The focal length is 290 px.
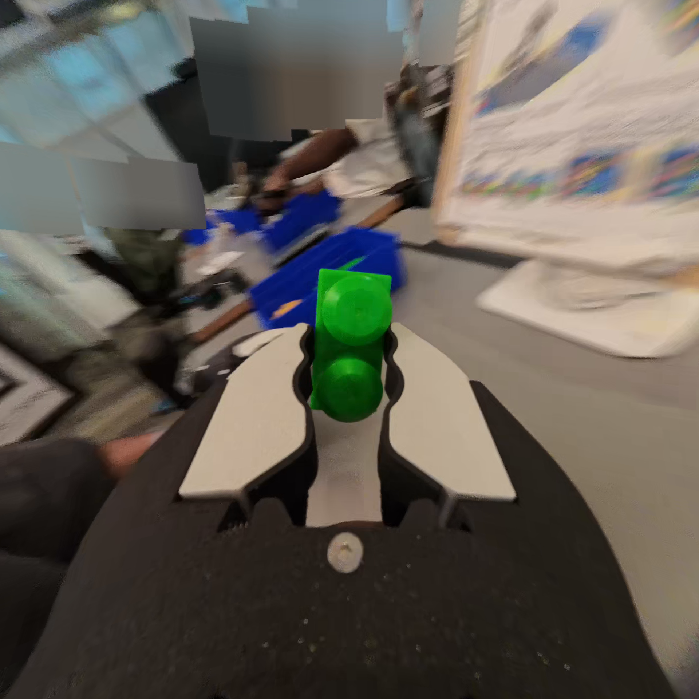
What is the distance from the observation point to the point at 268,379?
0.092 m

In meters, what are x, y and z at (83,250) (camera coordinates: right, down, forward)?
(-1.864, -0.695, 2.056)

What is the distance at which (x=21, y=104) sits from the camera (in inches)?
130.50

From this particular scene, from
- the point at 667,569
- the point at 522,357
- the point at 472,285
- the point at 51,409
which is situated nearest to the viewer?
the point at 667,569

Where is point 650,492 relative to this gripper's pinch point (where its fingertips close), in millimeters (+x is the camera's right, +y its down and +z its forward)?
(239, 123, 89)

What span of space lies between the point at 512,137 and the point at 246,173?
12.445 feet

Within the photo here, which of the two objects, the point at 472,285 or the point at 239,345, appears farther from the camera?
the point at 472,285

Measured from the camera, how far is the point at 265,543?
5.0 cm

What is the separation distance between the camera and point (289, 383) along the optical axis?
9.1 cm

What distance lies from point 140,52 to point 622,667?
18.593 ft

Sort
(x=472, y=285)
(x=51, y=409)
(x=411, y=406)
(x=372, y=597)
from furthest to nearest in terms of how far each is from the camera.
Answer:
(x=51, y=409), (x=472, y=285), (x=411, y=406), (x=372, y=597)

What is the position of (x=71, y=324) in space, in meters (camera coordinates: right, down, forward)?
(-3.743, -0.331, 3.944)

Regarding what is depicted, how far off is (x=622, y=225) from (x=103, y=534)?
0.355 metres

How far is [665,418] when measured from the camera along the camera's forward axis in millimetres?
262

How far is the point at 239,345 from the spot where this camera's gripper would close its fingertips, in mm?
279

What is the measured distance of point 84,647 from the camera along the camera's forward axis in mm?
41

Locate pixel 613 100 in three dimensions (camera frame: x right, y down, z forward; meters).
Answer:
(0.211, -0.199, 0.235)

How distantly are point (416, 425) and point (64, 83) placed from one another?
18.426ft

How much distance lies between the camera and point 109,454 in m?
0.405

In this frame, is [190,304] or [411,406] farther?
[190,304]

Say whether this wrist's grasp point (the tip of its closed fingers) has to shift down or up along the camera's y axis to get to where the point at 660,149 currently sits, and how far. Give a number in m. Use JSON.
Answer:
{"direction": "up", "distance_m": 0.138}

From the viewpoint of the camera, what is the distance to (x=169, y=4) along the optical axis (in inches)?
136.90

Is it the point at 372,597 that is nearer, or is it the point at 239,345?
the point at 372,597

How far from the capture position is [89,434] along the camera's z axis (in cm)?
229.7

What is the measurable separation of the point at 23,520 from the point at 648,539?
1.881 feet

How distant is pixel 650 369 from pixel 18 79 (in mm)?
5764

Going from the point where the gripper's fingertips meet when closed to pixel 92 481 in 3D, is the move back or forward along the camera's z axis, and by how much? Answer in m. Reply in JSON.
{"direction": "forward", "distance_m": 0.226}
